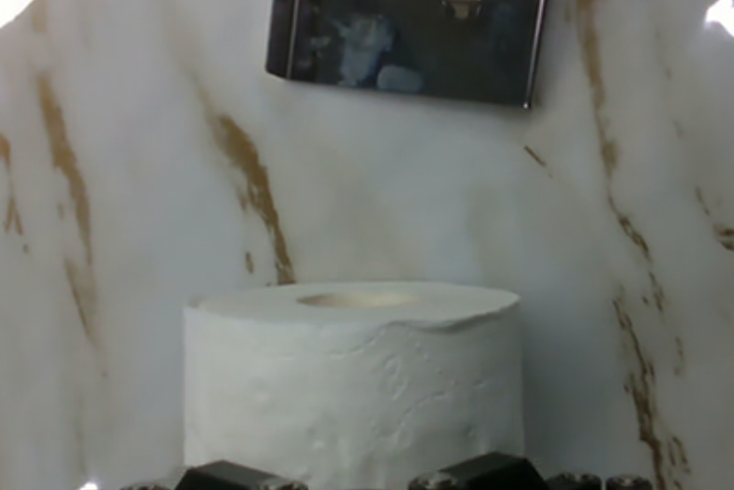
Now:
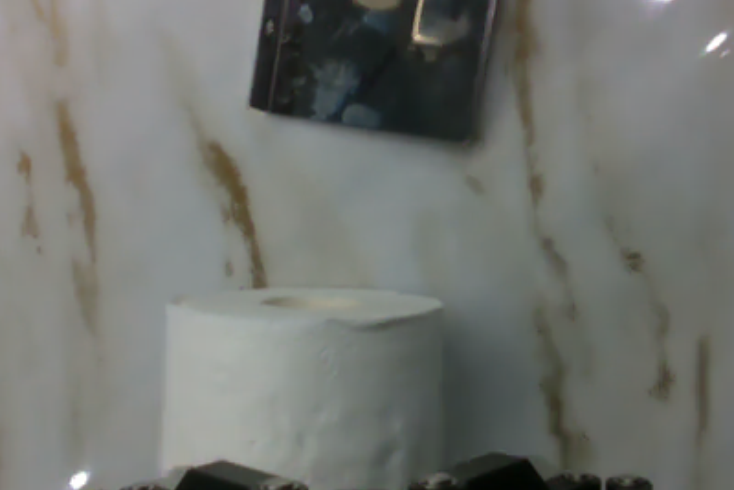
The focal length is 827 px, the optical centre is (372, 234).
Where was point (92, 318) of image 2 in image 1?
[90, 327]
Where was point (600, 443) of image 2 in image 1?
[695, 448]
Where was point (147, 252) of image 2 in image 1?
[152, 247]
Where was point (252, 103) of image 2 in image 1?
[268, 69]
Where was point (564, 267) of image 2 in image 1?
[644, 247]
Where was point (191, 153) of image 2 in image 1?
[199, 129]
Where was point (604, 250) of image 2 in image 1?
[691, 226]
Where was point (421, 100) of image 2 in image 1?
[470, 56]
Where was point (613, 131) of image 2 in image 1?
[698, 85]
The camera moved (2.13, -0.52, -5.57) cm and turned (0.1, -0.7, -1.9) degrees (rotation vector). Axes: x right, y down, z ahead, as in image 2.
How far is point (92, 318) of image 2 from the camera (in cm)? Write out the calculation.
Match in image 1: (90, 327)
Lens distortion: small
Without the rotation = (90, 327) rotated by (-0.1, 0.7, 1.9) degrees = (98, 319)
Shift in x = 98 - 92 = 6 px, too small to triangulate
Depth: about 39.1 cm
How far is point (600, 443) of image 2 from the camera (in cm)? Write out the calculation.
Match in image 1: (695, 448)
Lens distortion: small
Without the rotation = (695, 448) rotated by (-0.1, 0.7, 1.9) degrees = (700, 461)
Shift in x = 700 - 600 = 100 px
Pixels from centre = 700 - 372 = 328 px
Depth = (focal length * move right - pixels from centre * move ahead) / shift = (827 * 2.13 - 328 * (-5.57)) / 100 = (1761.51 - (-1826.96)) / 100 = 3588.47 / 100 = 35.9 cm
